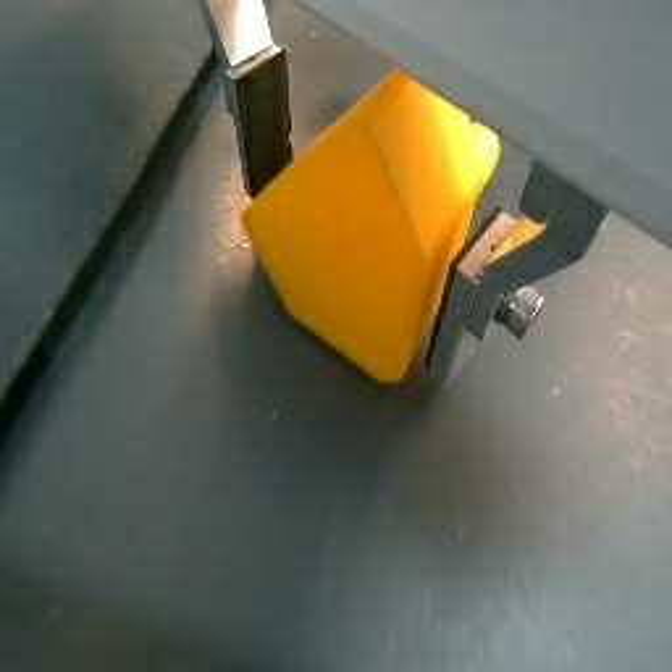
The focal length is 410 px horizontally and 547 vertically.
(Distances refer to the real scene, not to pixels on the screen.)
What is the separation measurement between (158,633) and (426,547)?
0.075 metres

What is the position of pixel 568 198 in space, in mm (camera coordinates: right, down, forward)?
(47, -20, 80)

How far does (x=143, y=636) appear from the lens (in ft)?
0.323

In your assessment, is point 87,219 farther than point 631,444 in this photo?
Yes

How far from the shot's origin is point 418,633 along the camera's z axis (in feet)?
0.355

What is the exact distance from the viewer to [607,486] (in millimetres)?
126

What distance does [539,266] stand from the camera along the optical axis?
9.0 cm

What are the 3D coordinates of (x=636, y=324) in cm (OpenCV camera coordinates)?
(11.7, -0.3, 15.3)

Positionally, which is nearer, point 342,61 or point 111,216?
point 111,216

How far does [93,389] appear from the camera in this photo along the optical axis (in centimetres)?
13.9

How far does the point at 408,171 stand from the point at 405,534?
0.251 ft

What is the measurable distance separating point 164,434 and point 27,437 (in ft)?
0.144

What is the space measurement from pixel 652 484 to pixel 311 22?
0.245m

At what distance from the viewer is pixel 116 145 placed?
0.167 meters

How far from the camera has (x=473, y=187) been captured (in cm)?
12.6

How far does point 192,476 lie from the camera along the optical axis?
0.415 feet

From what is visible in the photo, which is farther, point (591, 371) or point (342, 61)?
point (342, 61)

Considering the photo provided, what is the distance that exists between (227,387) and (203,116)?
12.1 centimetres

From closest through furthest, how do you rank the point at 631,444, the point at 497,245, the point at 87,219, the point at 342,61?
the point at 497,245 → the point at 631,444 → the point at 87,219 → the point at 342,61

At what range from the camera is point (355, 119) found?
100 millimetres

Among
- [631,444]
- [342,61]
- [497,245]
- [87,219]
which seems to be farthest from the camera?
[342,61]

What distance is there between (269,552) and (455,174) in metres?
0.098

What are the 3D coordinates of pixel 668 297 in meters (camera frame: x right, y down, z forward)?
(0.133, -0.011, 0.159)
